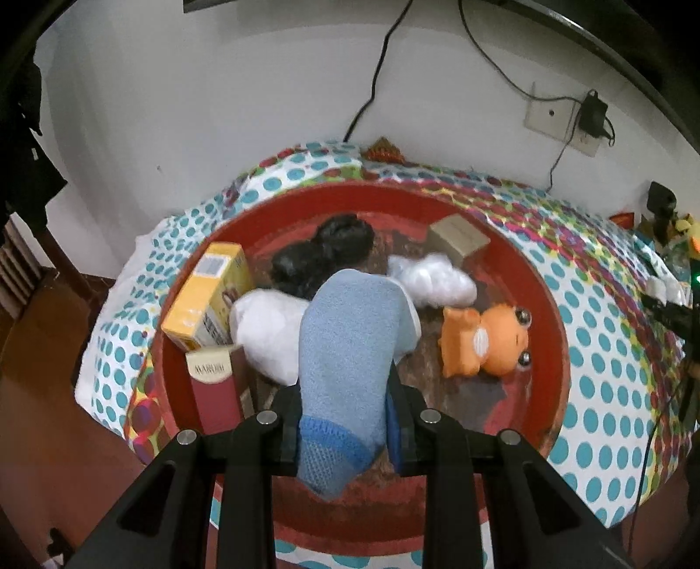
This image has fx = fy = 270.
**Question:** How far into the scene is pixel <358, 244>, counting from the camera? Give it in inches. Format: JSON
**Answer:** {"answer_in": 9.4}

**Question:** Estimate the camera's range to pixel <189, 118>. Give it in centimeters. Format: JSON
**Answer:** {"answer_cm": 37.1}

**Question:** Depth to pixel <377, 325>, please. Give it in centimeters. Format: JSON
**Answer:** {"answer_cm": 11.2}

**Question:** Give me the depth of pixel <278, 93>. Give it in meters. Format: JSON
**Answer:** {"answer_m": 0.339}

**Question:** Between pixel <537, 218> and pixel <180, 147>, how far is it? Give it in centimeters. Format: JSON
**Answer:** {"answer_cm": 68.2}

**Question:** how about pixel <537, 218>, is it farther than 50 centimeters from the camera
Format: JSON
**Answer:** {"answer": false}

